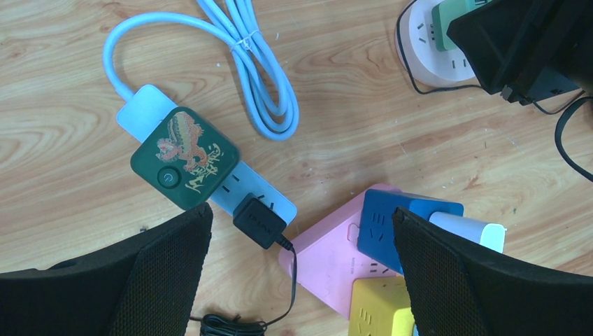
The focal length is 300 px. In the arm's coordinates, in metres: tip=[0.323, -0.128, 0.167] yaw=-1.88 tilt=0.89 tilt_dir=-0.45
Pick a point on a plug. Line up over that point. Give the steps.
Plug: at (256, 220)
Where the gripper would land: (278, 191)
Error right in the image ≈ -0.020 m
Error up in the image ≈ -0.018 m
Image right, in the arm's axes = (cos(yaw), sin(yaw)) = (cos(-1.88), sin(-1.88)) = (-0.304, -0.953)
Image up, in the arm's axes = (-sin(yaw), cos(yaw)) = (0.953, -0.304)
Move = error right × image right + error up × image up = -0.020 × (-0.304, -0.953) + (-0.018) × (0.953, -0.304) = (-0.011, 0.025) m
New position = tip + move = (0.323, -0.128) + (-0.011, 0.025) = (0.312, -0.103) m
Length of the move = √((-0.011)² + 0.025²) = 0.027 m
Lined up before the move (within 0.02 m)? 0.027 ≥ 0.02, so no
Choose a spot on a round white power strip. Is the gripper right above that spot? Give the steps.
Round white power strip: at (441, 69)
Where the gripper would land: (278, 191)
Error right in the image ≈ 0.159 m
Error up in the image ≈ 0.121 m
Image right, in the arm's axes = (cos(yaw), sin(yaw)) = (cos(-1.88), sin(-1.88)) = (-0.304, -0.953)
Image up, in the arm's axes = (-sin(yaw), cos(yaw)) = (0.953, -0.304)
Move = error right × image right + error up × image up = 0.159 × (-0.304, -0.953) + 0.121 × (0.953, -0.304) = (0.067, -0.188) m
New position = tip + move = (0.323, -0.128) + (0.067, -0.188) = (0.390, -0.316) m
Length of the move = √(0.067² + (-0.188)²) = 0.200 m
Lined up (within 0.02 m)? 0.200 ≥ 0.02, so no
